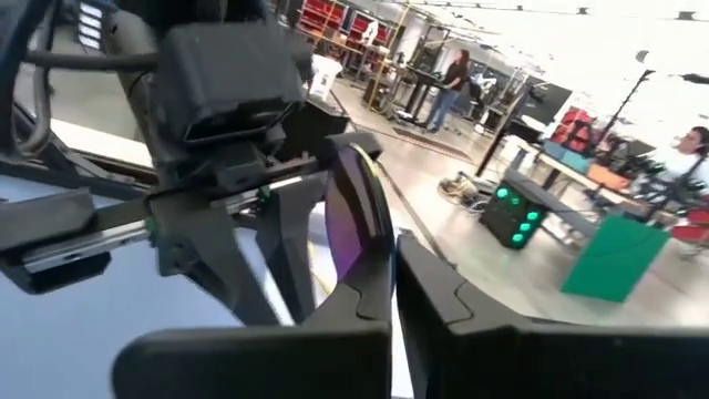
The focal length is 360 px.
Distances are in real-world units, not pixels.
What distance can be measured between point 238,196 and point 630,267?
3552mm

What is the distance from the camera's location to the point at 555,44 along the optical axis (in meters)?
4.41

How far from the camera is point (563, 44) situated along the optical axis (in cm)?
433.7

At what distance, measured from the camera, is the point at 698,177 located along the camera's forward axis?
2686mm

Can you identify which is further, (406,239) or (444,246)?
(444,246)

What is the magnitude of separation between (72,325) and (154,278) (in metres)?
0.08

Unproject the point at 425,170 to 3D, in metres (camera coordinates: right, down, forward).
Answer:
(0.894, -0.349, 4.422)

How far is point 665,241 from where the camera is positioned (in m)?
2.76

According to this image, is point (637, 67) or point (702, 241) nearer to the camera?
point (702, 241)

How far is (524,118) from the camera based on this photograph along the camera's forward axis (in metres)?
3.70

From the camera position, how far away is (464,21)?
15.265ft

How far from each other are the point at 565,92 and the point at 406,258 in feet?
13.61

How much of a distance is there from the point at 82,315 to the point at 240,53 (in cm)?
30.0

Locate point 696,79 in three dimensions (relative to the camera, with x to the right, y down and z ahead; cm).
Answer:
(298.8, -103.7, 310.4)

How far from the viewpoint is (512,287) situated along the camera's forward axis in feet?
8.55

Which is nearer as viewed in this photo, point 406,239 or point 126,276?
point 406,239

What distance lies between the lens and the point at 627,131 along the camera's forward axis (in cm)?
321.4
